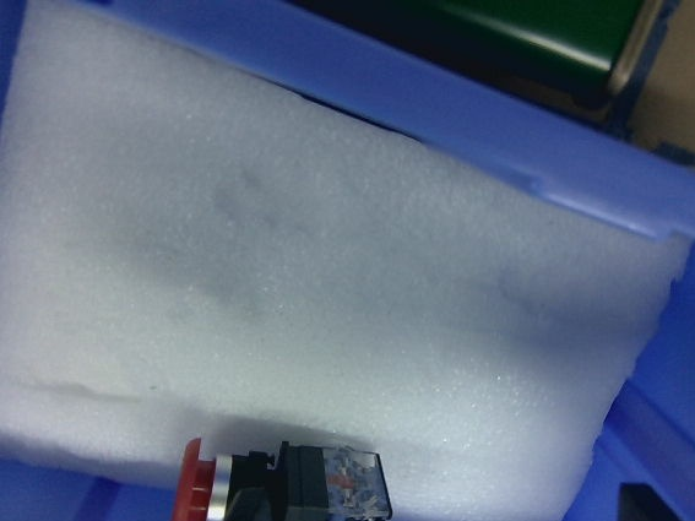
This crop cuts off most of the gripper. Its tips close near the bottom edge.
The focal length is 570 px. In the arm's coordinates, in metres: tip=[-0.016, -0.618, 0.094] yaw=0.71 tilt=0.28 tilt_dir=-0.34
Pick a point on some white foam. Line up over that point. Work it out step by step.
White foam: at (240, 266)
Going straight down, the gripper lands at: (400, 376)
Gap right in the image ≈ -0.057 m
Gap up in the image ≈ 0.049 m
Image right, in the arm's axes = (cos(yaw), sin(yaw)) = (cos(0.71), sin(0.71)) = (0.758, 0.652)
Image up, in the arm's axes = (-sin(yaw), cos(yaw)) = (-0.652, 0.758)
Move = gap right × image right + gap up × image up = -0.057 × (0.758, 0.652) + 0.049 × (-0.652, 0.758) = (-0.075, 0.000) m
Target = tip + move = (-0.016, -0.618) + (-0.075, 0.000) = (-0.091, -0.618) m
Length of the move = √((-0.075)² + 0.000²) = 0.075 m
Lined up to begin with (within 0.02 m)? 0.075 ≥ 0.02, so no
